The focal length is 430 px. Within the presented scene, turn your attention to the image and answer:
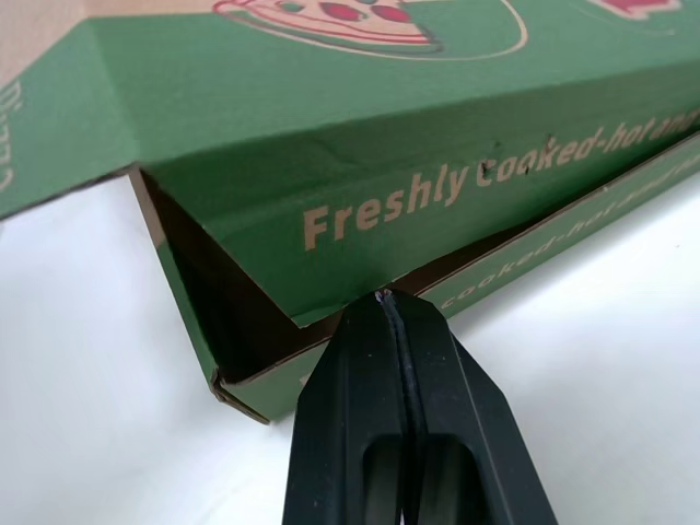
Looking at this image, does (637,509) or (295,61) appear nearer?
(295,61)

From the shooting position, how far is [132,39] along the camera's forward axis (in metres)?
0.063

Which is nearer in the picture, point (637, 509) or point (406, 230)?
point (406, 230)

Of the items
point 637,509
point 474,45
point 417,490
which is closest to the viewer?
point 417,490

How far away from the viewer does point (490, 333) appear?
15.3cm

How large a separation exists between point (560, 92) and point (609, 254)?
105 millimetres

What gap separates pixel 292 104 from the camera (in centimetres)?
6.0

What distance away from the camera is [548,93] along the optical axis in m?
0.080

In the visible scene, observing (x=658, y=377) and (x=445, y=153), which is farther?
(x=658, y=377)

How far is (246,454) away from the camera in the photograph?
13.5 cm

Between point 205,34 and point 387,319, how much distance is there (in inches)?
2.24

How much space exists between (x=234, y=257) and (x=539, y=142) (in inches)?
2.72

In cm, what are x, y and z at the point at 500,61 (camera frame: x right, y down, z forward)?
(2.8, -3.9, 8.2)

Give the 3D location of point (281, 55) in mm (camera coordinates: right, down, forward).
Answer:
(-11, -33, 69)

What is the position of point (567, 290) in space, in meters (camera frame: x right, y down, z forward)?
(0.080, 0.010, 0.158)

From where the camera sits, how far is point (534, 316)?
0.507 ft

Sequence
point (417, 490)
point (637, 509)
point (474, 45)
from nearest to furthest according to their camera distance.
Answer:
point (417, 490) < point (474, 45) < point (637, 509)

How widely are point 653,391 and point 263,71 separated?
5.96 inches

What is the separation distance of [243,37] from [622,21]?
10.9cm

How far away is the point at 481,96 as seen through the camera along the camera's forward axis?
0.232ft

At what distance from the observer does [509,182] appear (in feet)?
0.324

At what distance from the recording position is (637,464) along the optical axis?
0.128m

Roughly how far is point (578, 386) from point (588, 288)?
0.124 feet
